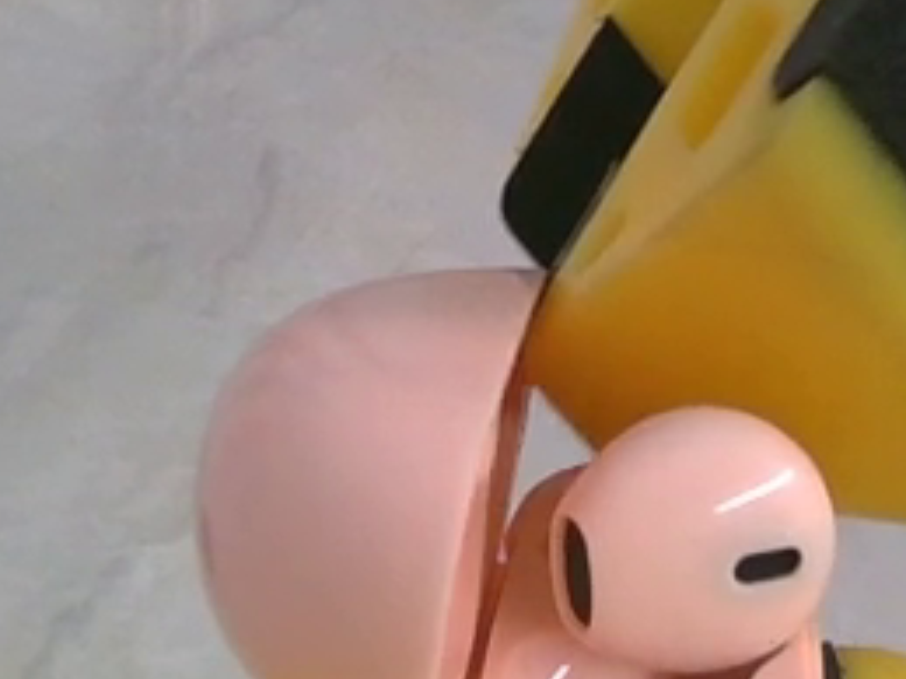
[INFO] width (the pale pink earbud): 1.5 cm
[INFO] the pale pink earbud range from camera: 7.0 cm
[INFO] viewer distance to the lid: 7.1 cm
